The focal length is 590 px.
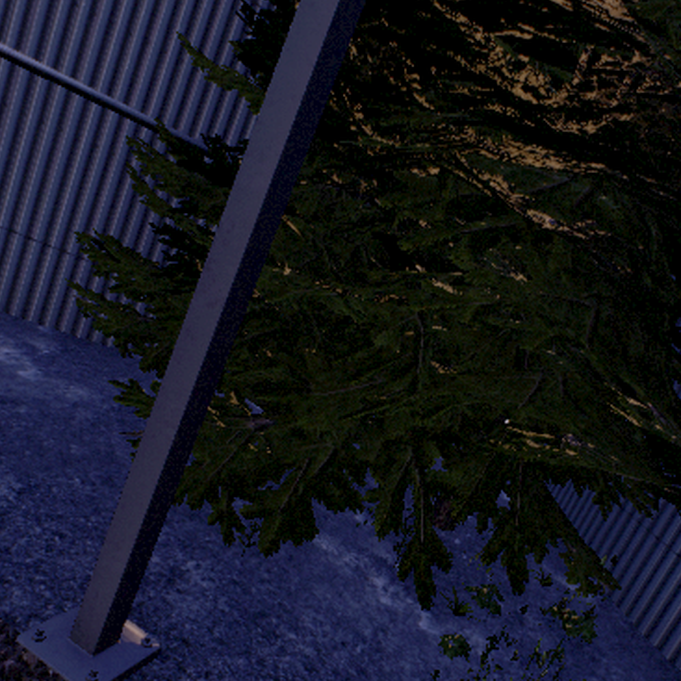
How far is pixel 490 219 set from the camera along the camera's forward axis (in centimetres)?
486

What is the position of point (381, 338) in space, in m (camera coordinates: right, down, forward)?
(0.34, 0.01, 4.67)

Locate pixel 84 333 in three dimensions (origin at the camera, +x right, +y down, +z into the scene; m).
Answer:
(-3.24, -0.02, 8.17)

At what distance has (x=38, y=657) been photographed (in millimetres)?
3001

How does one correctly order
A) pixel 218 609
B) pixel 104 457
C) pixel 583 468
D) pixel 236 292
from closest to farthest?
pixel 236 292
pixel 218 609
pixel 104 457
pixel 583 468

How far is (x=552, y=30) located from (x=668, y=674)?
248 inches

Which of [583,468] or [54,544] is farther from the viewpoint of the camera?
[583,468]

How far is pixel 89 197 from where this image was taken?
7822mm

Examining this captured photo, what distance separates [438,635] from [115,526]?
2.87 meters

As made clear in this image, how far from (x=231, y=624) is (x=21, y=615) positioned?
1.20m

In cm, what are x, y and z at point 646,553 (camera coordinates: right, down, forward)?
(364, 253, 642)

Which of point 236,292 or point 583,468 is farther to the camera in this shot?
point 583,468

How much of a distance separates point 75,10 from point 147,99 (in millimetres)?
1038

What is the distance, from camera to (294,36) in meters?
2.67

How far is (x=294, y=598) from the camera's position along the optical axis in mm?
4347

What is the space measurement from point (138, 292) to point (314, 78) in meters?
4.98

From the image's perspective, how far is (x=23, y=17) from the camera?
289 inches

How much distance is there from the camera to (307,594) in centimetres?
445

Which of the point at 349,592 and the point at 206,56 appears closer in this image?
the point at 349,592

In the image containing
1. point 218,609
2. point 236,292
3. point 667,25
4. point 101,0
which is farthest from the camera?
point 101,0

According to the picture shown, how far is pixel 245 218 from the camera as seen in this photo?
9.03ft

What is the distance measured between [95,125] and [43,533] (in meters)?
5.24

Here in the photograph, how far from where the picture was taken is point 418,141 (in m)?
4.39
